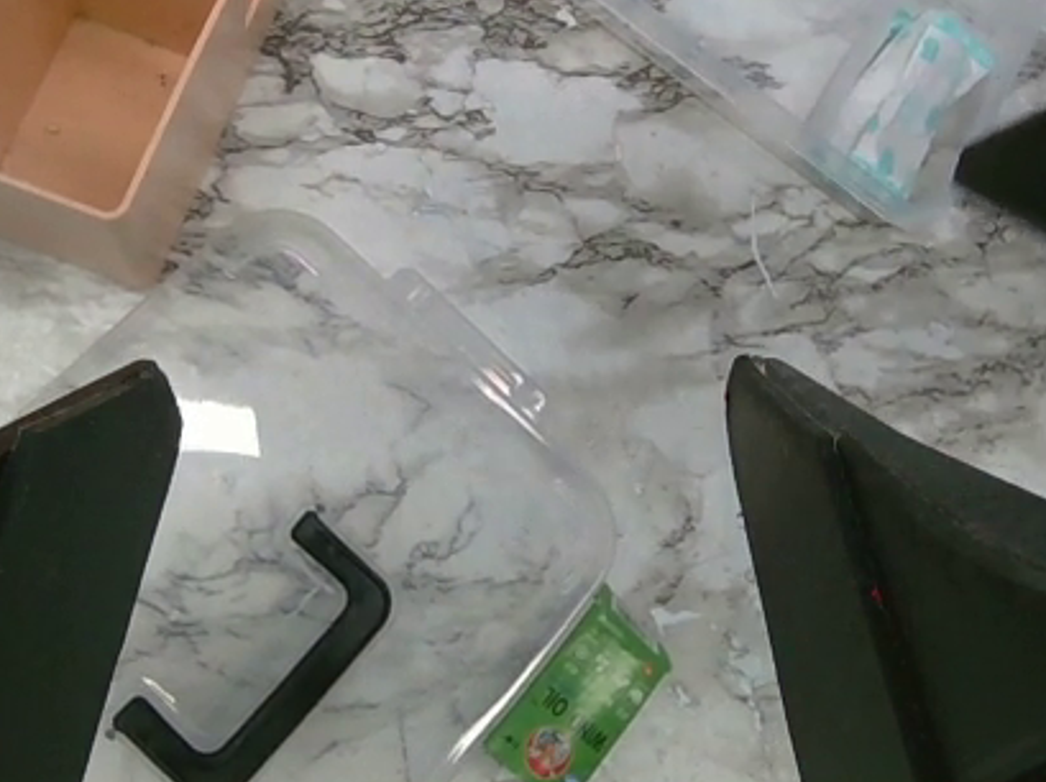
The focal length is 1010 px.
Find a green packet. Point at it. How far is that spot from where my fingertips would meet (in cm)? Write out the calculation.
Where the fingertips would meet: at (449, 381), depth ~ 14.9 cm
Green packet: at (581, 701), depth ~ 30.8 cm
Ahead = object depth - fingertip depth = 30.8 - 14.9 = 15.9 cm
Right of the fingertips ~ 3.3 cm
Down from the fingertips ~ 11.9 cm
Straight-line distance = sqrt(ahead**2 + right**2 + down**2) = sqrt(15.9**2 + 3.3**2 + 11.9**2) = 20.1 cm
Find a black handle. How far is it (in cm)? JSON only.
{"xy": [213, 778], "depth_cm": 27.9}
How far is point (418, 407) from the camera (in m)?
0.340
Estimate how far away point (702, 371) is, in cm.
36.7
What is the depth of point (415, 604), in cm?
32.5
